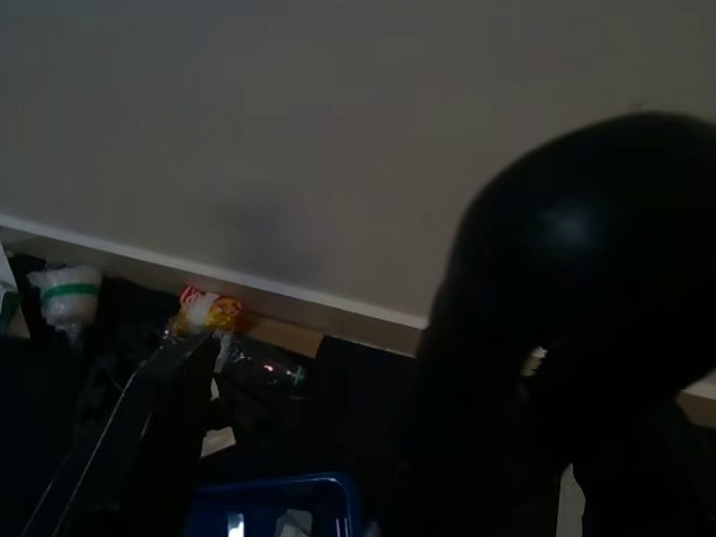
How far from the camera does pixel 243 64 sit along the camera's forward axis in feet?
1.45

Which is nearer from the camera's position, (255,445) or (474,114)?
(474,114)

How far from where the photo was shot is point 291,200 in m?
0.58

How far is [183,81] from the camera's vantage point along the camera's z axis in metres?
0.47

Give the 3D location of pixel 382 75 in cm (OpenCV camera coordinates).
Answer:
(1.7, -14.5, 41.7)

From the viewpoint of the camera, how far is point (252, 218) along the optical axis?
0.63 meters

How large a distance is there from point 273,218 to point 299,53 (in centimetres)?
23.4

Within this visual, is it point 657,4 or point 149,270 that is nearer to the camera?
point 657,4

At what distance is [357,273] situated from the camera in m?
0.68

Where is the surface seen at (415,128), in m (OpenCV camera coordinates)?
(0.046, -0.113, 0.453)

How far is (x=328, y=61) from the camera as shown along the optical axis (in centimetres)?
41.8

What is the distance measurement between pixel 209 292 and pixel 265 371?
0.14 meters

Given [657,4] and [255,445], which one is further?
[255,445]

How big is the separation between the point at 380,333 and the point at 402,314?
0.177 ft

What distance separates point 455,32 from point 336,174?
0.613ft

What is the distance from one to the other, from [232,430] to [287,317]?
16.9 cm

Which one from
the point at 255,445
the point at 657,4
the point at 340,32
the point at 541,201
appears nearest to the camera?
the point at 541,201

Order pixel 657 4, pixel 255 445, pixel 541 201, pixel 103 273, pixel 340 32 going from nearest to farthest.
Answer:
pixel 541 201 < pixel 657 4 < pixel 340 32 < pixel 255 445 < pixel 103 273

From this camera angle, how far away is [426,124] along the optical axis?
0.45 metres

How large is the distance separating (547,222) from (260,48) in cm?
40.8

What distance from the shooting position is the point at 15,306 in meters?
0.77

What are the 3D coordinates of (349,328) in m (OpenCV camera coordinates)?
(-0.014, 0.084, 0.778)

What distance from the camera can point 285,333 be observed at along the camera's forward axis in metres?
0.80
